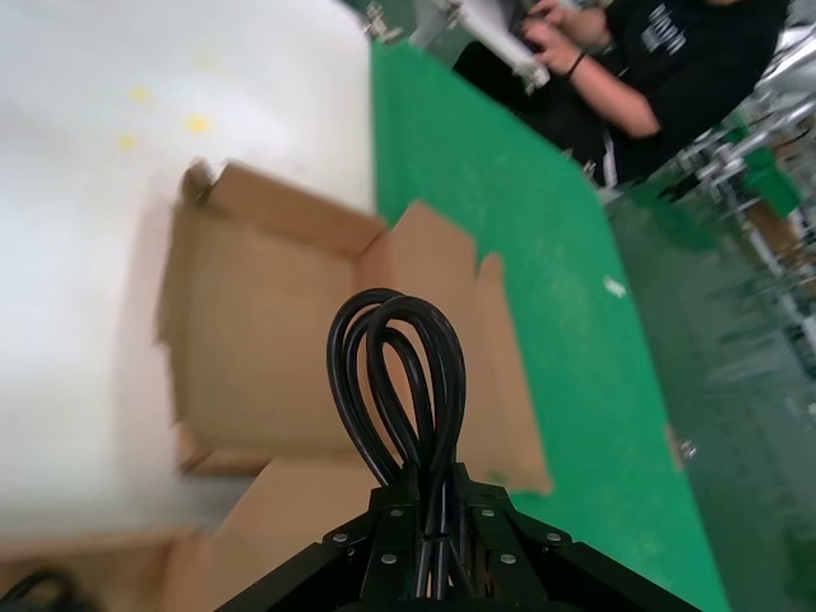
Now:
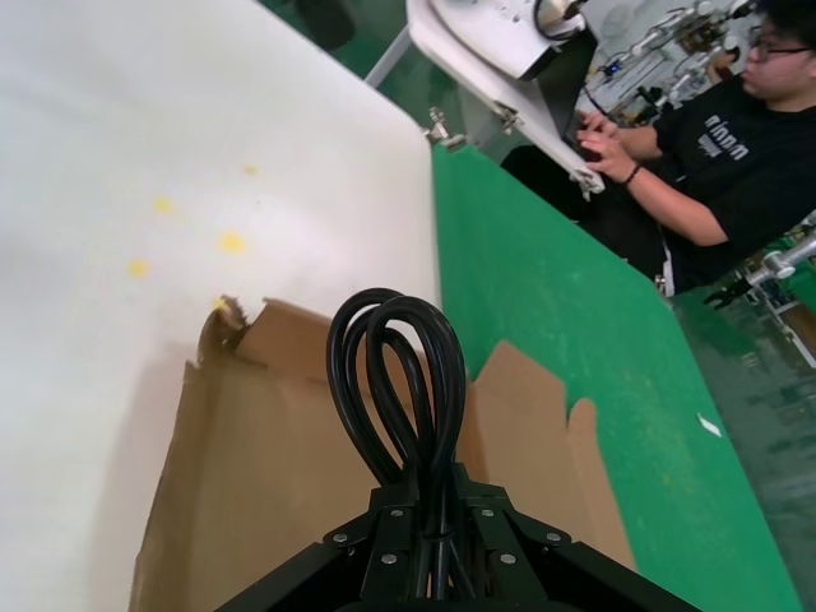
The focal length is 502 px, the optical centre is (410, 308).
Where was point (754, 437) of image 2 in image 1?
[698, 324]
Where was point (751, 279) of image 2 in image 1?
[702, 173]
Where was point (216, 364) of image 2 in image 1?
[193, 209]
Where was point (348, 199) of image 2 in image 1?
[292, 89]
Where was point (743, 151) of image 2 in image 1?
[681, 42]
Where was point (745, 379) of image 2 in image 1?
[696, 272]
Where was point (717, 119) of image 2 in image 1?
[663, 8]
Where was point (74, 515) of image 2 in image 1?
[111, 298]
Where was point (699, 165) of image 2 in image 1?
[641, 57]
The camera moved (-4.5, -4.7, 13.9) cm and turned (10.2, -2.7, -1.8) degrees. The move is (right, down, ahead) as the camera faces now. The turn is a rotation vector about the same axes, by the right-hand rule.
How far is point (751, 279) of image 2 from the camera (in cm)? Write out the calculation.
Same point in image 1: (702, 173)
Lens distortion: small
With the camera's turn undone = (702, 173) rotated by (-10.2, 2.7, 1.8) degrees = (728, 272)
Parallax in x = 728 - 751 = -23 px
Pixels from centre = 728 - 410 = 318 px
Depth = (focal length * move right - pixels from centre * move ahead) / parallax = (502 * (-4.5) - 318 * 13.9) / (-23) = (-2259 - 4420.2) / (-23) = -6679.2 / (-23) = 290.4 cm
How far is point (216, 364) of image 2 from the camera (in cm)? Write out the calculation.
Same point in image 1: (193, 209)
Lens distortion: small
With the camera's turn undone = (193, 209) rotated by (-10.2, 2.7, 1.8) degrees = (226, 294)
Parallax in y = 294 - 364 = -70 px
Pixels from centre = 294 - 308 = -14 px
Depth = (focal length * move down - pixels from centre * move ahead) / parallax = (502 * (-4.7) - (-14) * 13.9) / (-70) = (-2359.4 - (-194.6)) / (-70) = -2164.8 / (-70) = 30.9 cm
